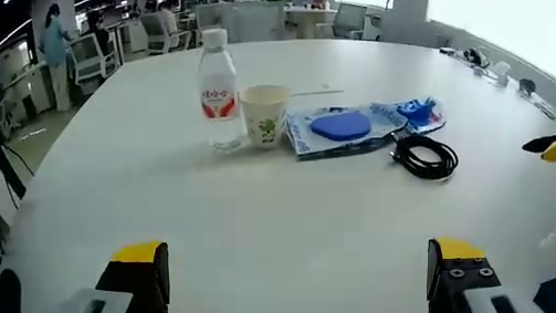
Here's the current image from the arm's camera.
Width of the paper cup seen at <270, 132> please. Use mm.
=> 57 millimeters
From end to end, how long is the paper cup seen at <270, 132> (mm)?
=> 95 millimeters
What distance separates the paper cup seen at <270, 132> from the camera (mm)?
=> 332 millimeters
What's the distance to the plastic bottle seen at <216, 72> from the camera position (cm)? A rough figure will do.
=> 27 centimeters
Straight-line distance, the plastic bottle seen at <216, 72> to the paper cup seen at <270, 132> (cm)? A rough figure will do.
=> 11 centimeters
